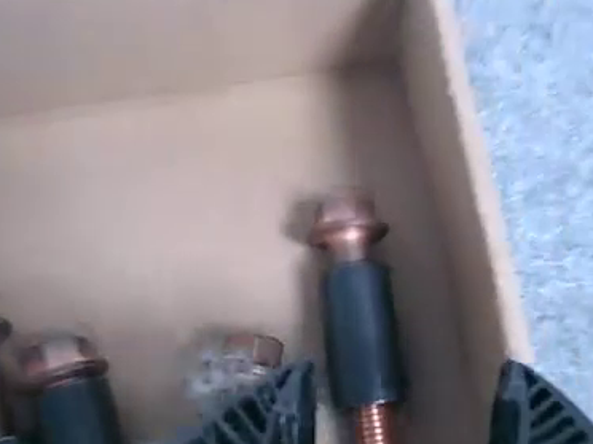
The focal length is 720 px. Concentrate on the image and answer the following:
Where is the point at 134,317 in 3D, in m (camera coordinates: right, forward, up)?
(-0.041, 0.190, -0.025)

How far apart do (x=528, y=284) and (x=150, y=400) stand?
10.0 cm

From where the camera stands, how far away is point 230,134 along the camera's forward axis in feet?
0.67

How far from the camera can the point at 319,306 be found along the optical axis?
18.5 centimetres

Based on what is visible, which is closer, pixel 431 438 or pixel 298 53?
pixel 431 438

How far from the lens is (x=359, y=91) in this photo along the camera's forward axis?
0.672 ft

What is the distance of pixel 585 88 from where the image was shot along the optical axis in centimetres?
19.9

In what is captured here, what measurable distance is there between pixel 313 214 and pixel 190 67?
0.05 m

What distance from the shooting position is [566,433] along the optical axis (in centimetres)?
10.0

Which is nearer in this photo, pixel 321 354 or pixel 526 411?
pixel 526 411

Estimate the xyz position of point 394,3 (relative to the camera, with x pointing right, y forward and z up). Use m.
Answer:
(0.025, 0.185, 0.056)

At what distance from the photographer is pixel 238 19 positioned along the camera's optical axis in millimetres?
184

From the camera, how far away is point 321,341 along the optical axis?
7.17 inches

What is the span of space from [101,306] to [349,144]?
79mm

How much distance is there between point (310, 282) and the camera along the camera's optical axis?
0.19m

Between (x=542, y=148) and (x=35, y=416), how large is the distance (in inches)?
5.69

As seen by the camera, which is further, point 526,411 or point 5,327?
point 5,327

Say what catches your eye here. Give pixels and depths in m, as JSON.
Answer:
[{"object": "cardboard box", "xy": [459, 171], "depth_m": 0.151}]
